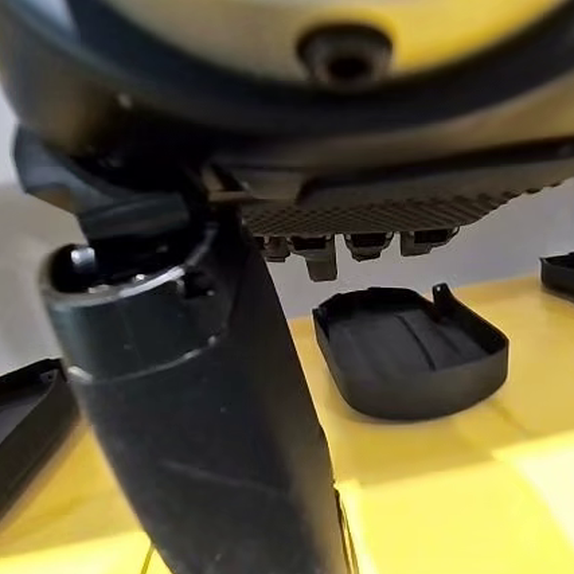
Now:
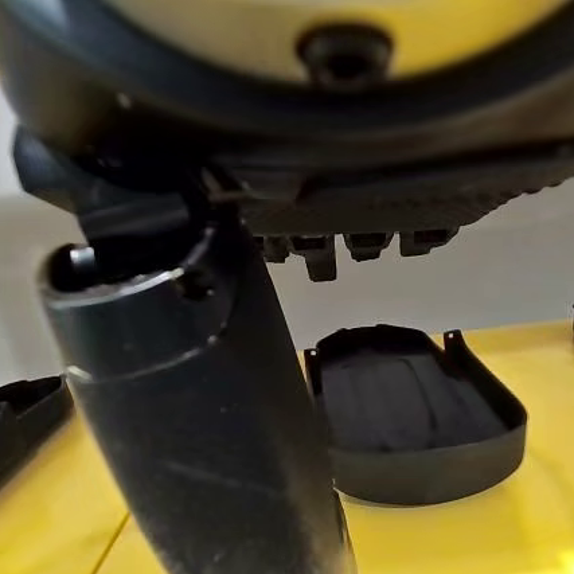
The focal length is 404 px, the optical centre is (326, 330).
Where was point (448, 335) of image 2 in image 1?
[436, 288]
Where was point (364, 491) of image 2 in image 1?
[376, 413]
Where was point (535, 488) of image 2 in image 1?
[514, 401]
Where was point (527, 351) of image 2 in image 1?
[502, 301]
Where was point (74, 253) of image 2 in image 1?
on the gripper
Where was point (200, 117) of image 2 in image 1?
on the gripper
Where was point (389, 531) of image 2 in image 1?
[398, 441]
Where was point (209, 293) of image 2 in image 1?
on the gripper
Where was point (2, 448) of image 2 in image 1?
[47, 410]
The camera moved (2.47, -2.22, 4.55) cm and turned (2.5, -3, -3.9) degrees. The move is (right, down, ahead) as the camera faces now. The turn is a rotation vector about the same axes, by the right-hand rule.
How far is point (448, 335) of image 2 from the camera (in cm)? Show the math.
Same point in image 1: (436, 288)
Lens distortion: small
Without the rotation = (436, 288) rotated by (-2.5, 3, 3.9) degrees = (461, 314)
Shift in y = 314 − 335 = -21 px
Pixels from centre = 314 − 330 = -16 px
Depth = (focal length × move down − pixels from centre × move ahead) / shift = (404 × (-2.22) − (-16) × 4.55) / (-21) = (-896.88 − (-72.8)) / (-21) = -824.08 / (-21) = 39.2 cm
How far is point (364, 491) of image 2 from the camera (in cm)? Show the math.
Same point in image 1: (376, 413)
Lens distortion: small
Without the rotation = (376, 413) rotated by (-2.5, 3, 3.9) degrees = (392, 436)
Shift in y = 436 − 491 = -55 px
Pixels from centre = 436 − 330 = 106 px
Depth = (focal length × move down − pixels from centre × move ahead) / shift = (404 × (-2.22) − 106 × 4.55) / (-55) = (-896.88 − 482.3) / (-55) = -1379.18 / (-55) = 25.1 cm
